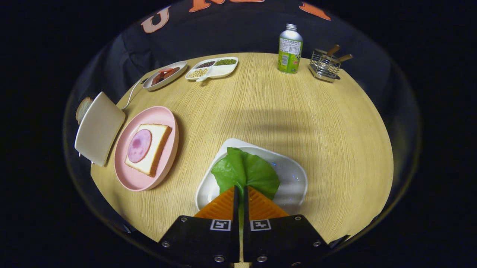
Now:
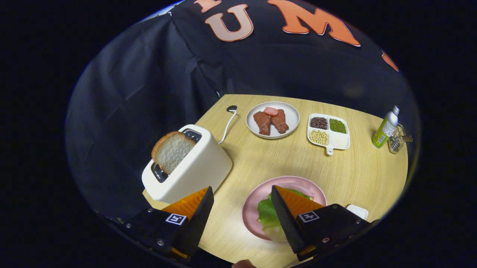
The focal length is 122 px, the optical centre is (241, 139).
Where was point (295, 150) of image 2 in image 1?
[172, 90]
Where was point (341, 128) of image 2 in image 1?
[229, 62]
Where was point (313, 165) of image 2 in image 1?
[184, 96]
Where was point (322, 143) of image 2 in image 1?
[198, 76]
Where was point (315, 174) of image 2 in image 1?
[183, 103]
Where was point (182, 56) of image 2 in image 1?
[120, 53]
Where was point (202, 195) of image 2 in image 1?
on the gripper
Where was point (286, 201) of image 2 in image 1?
on the gripper
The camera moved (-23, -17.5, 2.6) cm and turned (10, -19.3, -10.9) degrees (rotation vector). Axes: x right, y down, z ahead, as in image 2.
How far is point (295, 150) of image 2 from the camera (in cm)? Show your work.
Same point in image 1: (172, 90)
Lens distortion: too large to triangulate
Depth ≈ 35.1 cm
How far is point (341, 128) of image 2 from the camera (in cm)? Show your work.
Same point in image 1: (229, 62)
Lens distortion: too large to triangulate
Depth ≈ 32.6 cm
